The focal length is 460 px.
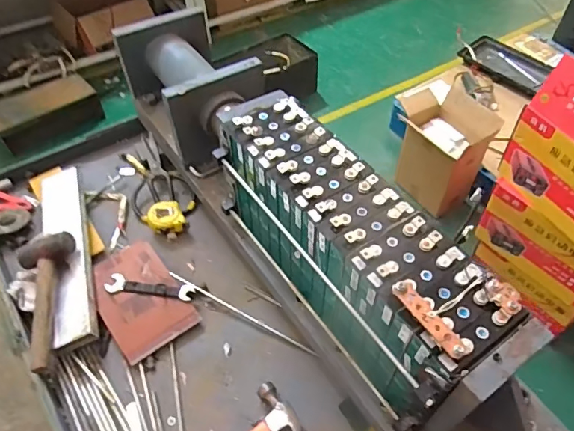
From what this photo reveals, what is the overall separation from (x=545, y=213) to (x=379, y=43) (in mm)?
1713

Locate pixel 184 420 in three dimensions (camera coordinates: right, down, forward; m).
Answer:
(-0.158, 0.321, 0.748)

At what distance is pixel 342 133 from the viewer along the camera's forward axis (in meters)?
2.11

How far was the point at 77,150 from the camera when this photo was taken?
112.2 cm

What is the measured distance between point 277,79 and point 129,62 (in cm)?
118.1

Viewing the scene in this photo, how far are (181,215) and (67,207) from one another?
0.755 ft

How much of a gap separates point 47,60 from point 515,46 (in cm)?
233.9

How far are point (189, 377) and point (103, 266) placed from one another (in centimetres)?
27.4

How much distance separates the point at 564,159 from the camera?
1.10m

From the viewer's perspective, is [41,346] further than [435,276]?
Yes

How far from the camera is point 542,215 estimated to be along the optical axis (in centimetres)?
123.8

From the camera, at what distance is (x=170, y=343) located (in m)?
0.82

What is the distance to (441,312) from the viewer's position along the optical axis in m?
0.52

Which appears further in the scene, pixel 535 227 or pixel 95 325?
pixel 535 227

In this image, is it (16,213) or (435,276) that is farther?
(16,213)

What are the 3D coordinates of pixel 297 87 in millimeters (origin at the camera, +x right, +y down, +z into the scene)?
(51, -604, 2199)

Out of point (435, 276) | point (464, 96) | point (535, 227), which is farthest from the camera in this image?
point (464, 96)

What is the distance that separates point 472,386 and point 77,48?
2656 mm

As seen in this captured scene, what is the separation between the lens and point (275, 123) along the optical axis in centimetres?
75.7

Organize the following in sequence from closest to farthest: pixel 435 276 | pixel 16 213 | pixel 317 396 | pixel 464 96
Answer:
pixel 435 276 < pixel 317 396 < pixel 16 213 < pixel 464 96

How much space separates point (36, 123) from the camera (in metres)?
2.06

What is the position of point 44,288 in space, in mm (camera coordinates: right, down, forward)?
(-411, 124, 830)

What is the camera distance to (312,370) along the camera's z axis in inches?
31.16
